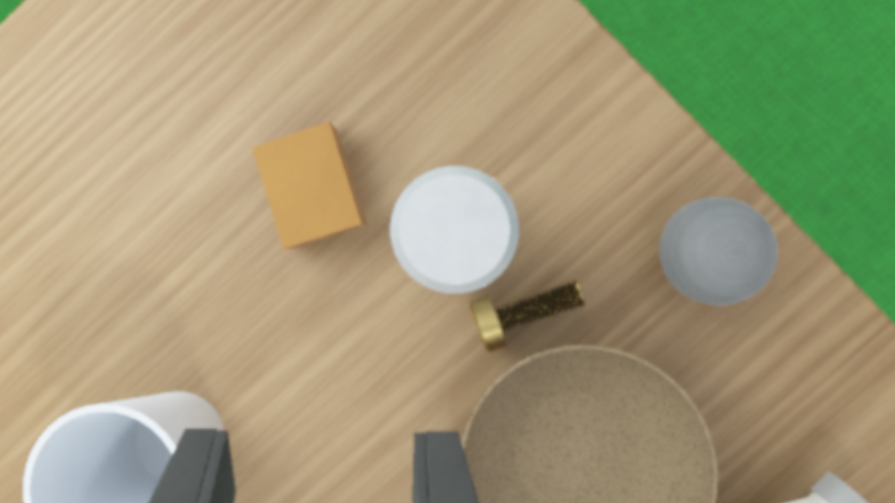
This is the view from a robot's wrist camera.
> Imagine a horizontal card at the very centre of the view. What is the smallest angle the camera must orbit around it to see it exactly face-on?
1°
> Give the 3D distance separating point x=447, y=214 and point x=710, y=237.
0.151m
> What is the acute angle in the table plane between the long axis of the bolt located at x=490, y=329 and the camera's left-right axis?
19°
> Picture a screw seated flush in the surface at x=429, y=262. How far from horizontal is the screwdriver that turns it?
90°
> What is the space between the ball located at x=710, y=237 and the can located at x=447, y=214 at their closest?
0.081m
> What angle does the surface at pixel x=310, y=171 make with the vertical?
90°
